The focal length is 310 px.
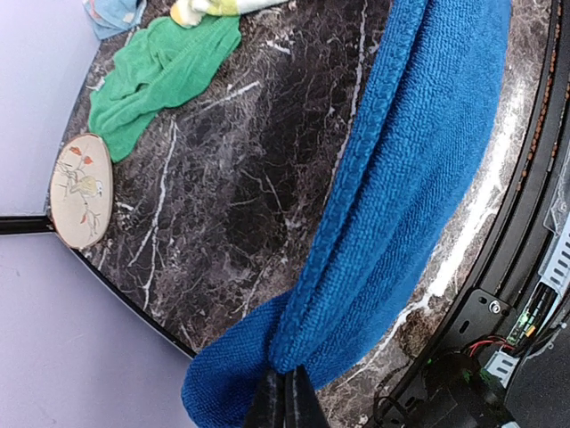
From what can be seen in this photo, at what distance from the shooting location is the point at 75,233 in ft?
1.49

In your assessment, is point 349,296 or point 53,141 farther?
point 53,141

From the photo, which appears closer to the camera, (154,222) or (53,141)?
(154,222)

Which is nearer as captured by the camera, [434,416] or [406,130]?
[406,130]

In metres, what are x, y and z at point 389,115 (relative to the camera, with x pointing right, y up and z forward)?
(0.035, 0.031, 0.089)

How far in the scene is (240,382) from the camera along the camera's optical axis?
9.5 centimetres

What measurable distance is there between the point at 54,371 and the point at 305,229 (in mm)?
368

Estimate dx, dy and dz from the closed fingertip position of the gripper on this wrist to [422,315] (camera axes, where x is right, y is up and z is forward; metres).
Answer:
(0.157, -0.056, 0.205)

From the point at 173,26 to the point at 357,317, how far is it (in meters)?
0.43

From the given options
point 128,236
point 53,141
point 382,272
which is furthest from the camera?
point 53,141

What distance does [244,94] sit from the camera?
365 mm

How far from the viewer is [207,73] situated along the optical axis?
35.8 centimetres

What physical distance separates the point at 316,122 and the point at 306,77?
0.06 m

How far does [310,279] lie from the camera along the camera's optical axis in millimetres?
89

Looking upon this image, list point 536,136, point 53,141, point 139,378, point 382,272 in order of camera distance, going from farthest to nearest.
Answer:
point 53,141
point 139,378
point 536,136
point 382,272

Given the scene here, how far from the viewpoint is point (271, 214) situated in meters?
0.35

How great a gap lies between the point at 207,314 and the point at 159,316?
0.284 feet

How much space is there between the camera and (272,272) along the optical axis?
354mm

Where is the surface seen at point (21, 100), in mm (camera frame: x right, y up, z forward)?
(-480, 215, 404)

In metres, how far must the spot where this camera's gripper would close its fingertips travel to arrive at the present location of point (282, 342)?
0.01

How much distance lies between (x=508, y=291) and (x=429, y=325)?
3.97 inches

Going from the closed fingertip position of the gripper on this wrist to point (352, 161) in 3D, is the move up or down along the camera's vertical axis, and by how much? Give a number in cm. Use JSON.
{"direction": "up", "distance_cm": 7.0}

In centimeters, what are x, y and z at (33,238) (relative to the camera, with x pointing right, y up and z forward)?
(-51.9, -5.0, 50.4)

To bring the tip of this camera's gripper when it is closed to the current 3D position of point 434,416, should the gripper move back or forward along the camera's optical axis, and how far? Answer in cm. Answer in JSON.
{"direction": "forward", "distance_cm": 8.6}

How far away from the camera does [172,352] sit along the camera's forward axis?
0.43 meters

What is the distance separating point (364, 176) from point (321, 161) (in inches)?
9.92

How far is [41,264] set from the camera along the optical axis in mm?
451
